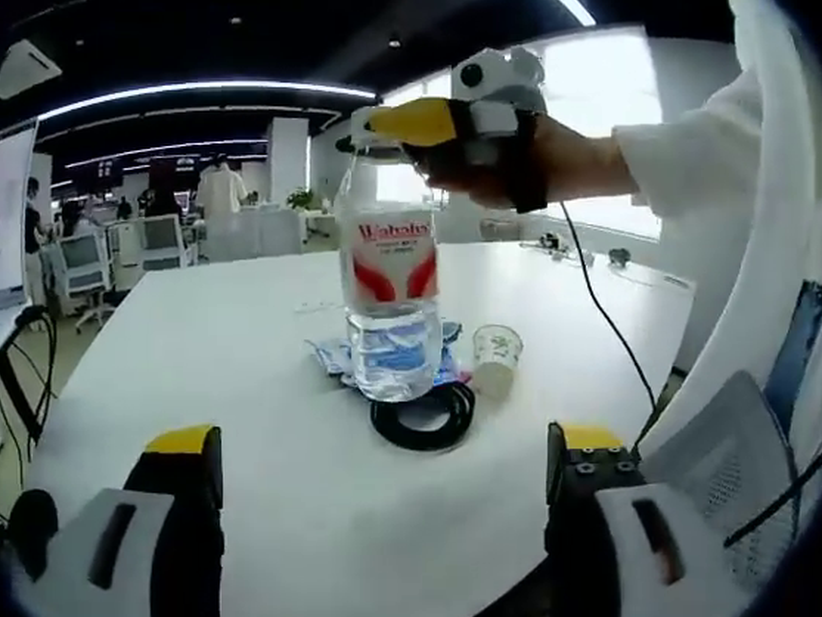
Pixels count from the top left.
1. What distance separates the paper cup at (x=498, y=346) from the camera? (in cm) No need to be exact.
about 37cm
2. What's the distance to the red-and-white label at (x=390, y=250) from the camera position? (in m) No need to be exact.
about 0.16m
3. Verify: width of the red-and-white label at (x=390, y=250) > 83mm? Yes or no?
no
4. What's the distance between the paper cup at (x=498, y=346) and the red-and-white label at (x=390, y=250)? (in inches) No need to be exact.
about 10in
